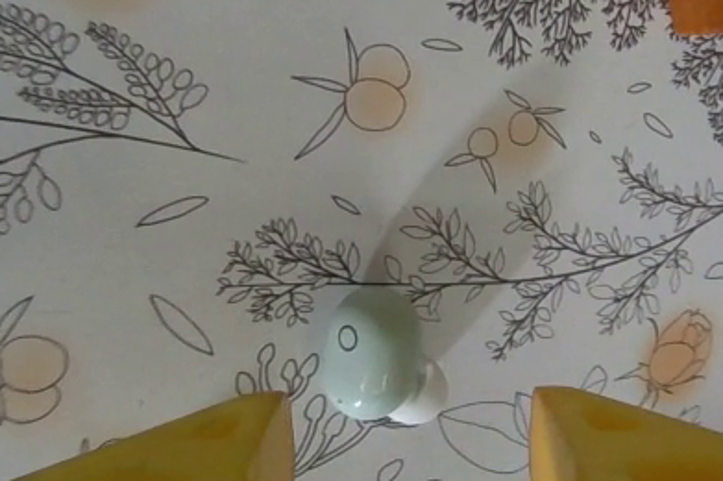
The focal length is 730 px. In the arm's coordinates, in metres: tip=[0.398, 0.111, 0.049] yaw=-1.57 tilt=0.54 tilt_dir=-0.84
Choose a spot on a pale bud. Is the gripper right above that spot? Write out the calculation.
Pale bud: at (372, 370)
Where the gripper would land: (354, 366)
Error right in the picture ~ 0.003 m
Error up in the picture ~ -0.001 m
Picture right, in the arm's axes = (cos(yaw), sin(yaw)) = (cos(-1.57), sin(-1.57)) = (0.001, -1.000)
Picture up, in the arm's axes = (-sin(yaw), cos(yaw)) = (1.000, 0.001)
Move = error right * picture right + error up * picture up = 0.003 * (0.001, -1.000) + (-0.001) * (1.000, 0.001) = (-0.001, -0.003) m
Target = tip + move = (0.398, 0.111) + (-0.001, -0.003) = (0.397, 0.108) m
Length of the move = sqrt((-0.001)**2 + (-0.003)**2) = 0.003 m
Lined up (within 0.02 m)? 0.003 < 0.02, so yes
